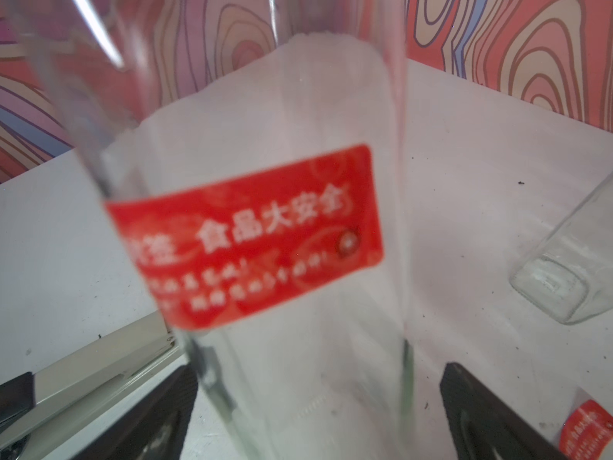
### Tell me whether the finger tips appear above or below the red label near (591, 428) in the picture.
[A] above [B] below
A

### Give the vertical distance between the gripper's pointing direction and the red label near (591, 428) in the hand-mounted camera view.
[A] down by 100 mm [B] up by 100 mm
A

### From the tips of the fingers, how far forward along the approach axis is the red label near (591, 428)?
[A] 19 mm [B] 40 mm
B

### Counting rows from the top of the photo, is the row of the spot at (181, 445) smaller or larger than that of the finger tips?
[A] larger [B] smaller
A

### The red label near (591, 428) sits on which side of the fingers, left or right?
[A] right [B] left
A

